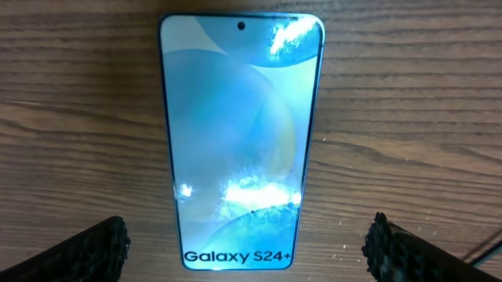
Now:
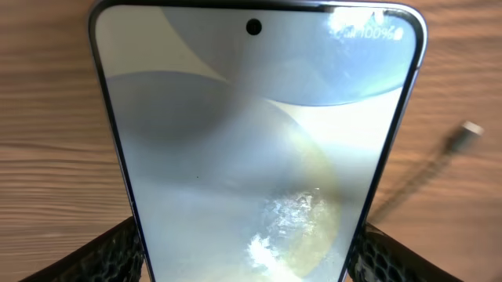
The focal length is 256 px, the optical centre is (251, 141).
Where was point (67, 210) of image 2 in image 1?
[116, 200]
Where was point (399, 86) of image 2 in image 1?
moved
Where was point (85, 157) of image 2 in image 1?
[146, 133]
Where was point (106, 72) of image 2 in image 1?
moved
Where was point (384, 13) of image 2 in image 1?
moved
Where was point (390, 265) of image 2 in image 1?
on the gripper
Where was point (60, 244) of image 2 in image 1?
hidden
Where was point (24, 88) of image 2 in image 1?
[87, 38]
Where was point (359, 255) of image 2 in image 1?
on the gripper
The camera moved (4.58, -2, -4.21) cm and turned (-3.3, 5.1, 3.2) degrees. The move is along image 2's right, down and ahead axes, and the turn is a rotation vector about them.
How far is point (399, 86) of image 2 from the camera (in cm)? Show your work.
Same point in image 1: it moved, so can't triangulate
Depth ≈ 5.9 cm
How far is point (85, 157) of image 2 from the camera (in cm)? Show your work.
Same point in image 1: (146, 133)
Lens distortion: small
Corrected for the turn = (146, 133) rotated by (3.3, -5.1, -3.2) degrees = (117, 124)
Shift in y = 124 - 157 = -33 px
Pixels from centre = 124 - 141 = -17 px
Depth = (focal length × move down - pixels from centre × move ahead) / shift = (256 × (-2) - (-17) × (-4.21)) / (-33) = (-512 - 71.57) / (-33) = -583.57 / (-33) = 17.7 cm
